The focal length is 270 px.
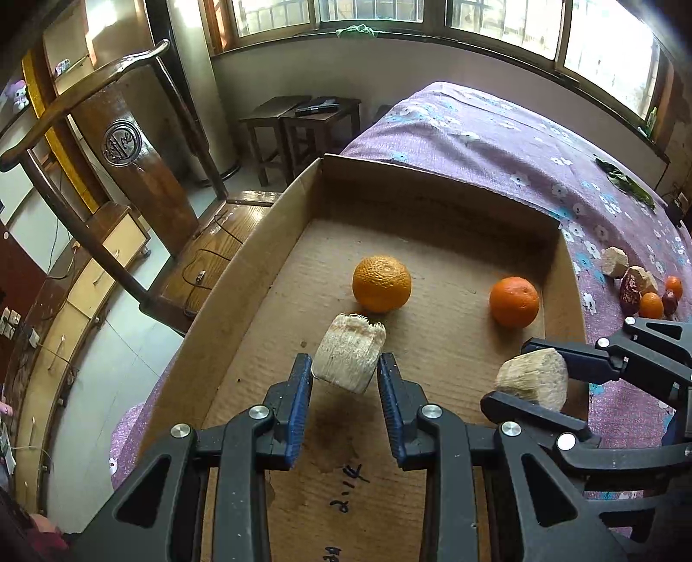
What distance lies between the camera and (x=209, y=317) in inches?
4.91

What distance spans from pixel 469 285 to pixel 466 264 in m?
0.018

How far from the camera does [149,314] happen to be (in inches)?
19.53

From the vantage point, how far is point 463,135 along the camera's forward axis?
28.8cm

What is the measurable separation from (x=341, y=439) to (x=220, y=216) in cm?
65.4

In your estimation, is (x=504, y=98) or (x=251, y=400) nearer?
(x=251, y=400)

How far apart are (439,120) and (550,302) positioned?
1.038 ft

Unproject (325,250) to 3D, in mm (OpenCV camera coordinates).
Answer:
(-14, -29, 185)

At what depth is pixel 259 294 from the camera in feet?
0.529

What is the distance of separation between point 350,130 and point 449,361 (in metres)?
1.469

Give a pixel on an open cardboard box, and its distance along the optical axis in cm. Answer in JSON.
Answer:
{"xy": [433, 190], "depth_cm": 18.3}

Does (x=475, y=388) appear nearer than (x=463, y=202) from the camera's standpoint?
Yes

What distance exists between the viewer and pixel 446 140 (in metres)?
0.276

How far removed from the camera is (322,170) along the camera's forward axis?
0.194m

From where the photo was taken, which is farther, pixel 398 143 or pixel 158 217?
pixel 158 217

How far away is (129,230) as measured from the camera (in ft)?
3.408

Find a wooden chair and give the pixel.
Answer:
[130, 143]

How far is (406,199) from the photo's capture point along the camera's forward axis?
0.195 meters

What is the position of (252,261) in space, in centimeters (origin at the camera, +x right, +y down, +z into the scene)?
(-5.5, -1.8, 15.0)
